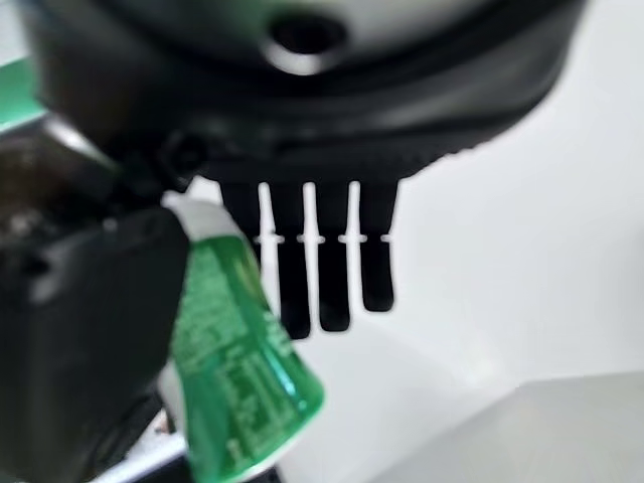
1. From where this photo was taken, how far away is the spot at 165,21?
Its depth is about 4.4 cm.
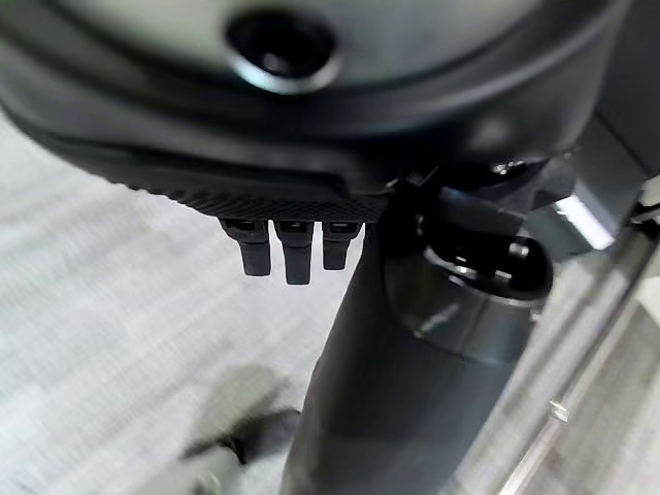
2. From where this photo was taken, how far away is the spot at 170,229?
Its depth is about 59.7 cm.
